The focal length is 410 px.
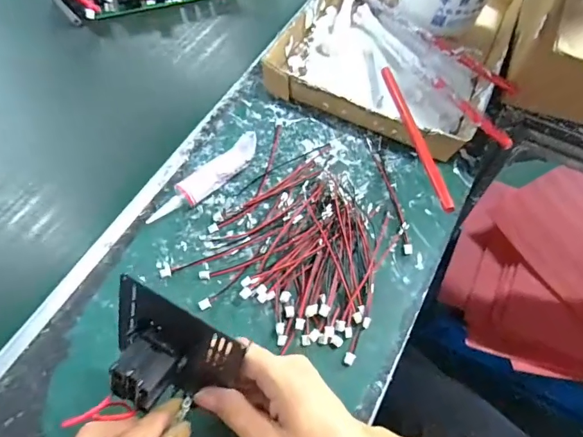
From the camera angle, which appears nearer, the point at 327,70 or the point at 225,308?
the point at 225,308

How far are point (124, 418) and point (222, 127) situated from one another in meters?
0.30

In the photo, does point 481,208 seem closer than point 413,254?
No

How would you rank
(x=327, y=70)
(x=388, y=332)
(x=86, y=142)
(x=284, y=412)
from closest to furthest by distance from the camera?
(x=284, y=412), (x=388, y=332), (x=327, y=70), (x=86, y=142)

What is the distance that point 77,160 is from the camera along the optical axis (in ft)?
5.29

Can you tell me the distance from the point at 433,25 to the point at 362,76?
4.93 inches

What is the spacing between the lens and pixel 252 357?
260 millimetres

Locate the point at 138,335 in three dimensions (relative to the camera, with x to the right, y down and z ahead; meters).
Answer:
(-0.097, 0.075, 0.265)

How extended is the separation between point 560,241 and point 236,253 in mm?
786

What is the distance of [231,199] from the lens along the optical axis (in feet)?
1.34

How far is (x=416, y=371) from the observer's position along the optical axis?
554mm

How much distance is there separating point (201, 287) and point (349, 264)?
13.3 cm

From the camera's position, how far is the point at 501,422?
19.61 inches

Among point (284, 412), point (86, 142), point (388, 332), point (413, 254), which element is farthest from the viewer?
point (86, 142)

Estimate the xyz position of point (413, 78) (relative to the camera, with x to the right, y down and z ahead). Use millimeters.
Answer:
(149, -169, 495)

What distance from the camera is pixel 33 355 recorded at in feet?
1.13

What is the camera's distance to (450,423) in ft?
1.65

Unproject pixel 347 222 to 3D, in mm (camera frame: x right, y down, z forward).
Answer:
(52, 4, 380)

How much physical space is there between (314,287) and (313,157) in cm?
14.2

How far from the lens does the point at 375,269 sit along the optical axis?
0.37m

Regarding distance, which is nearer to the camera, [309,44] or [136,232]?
[136,232]

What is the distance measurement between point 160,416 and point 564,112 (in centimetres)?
58.9

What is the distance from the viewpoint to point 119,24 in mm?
574
